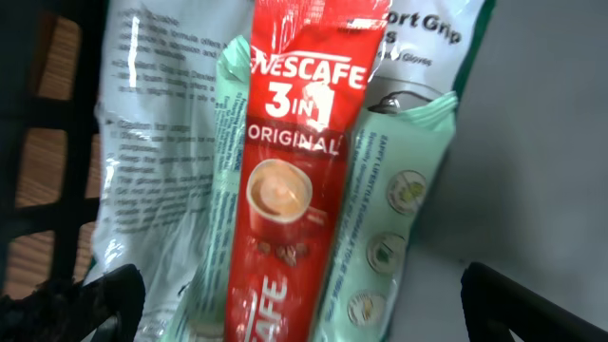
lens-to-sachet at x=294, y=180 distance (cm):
8
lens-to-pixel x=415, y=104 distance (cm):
11
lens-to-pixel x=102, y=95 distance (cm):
9
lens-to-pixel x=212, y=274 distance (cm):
10
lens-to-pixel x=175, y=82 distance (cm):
10
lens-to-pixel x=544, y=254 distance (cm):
12
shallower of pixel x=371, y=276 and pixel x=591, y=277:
pixel x=371, y=276
